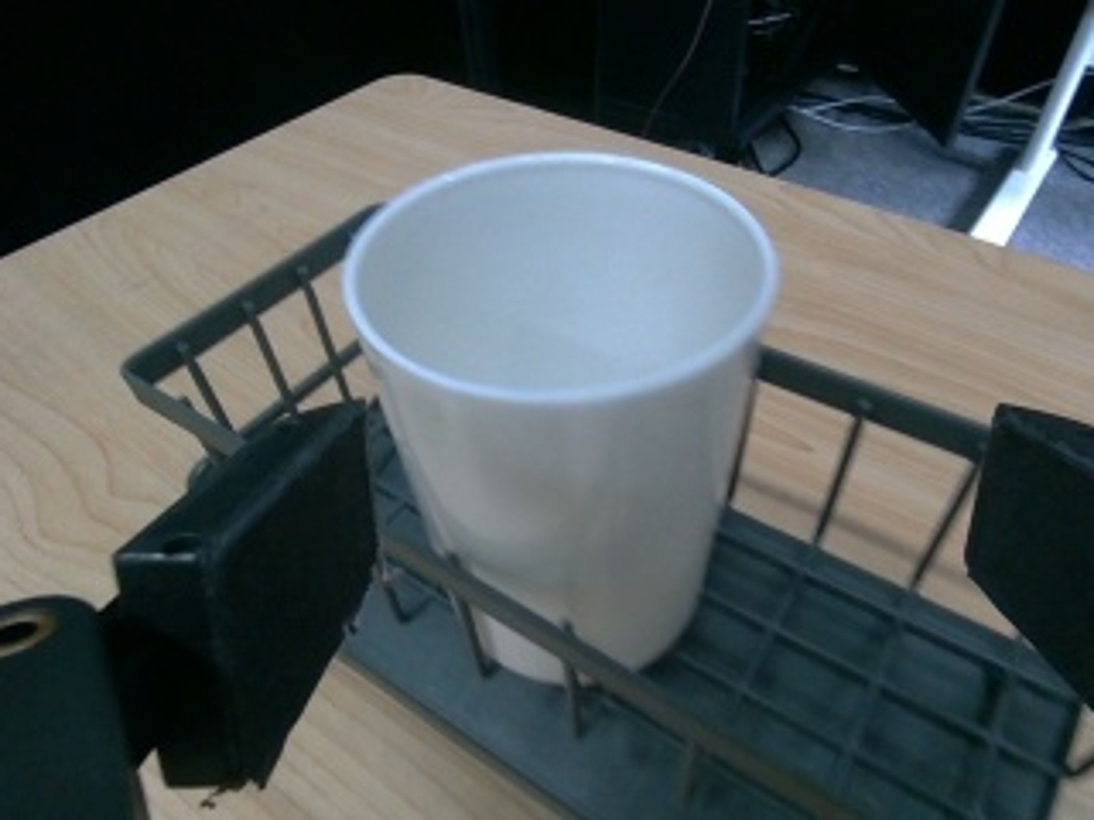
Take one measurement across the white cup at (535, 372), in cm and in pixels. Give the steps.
Actual size ~ 8.8 cm
Opposite edges: (482, 579), (593, 155)
Apparent size = sqrt((593 - 482)**2 + (579 - 155)**2) = 438 px
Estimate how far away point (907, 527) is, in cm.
26.3
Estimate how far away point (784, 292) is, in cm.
35.7
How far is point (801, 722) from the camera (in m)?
0.181
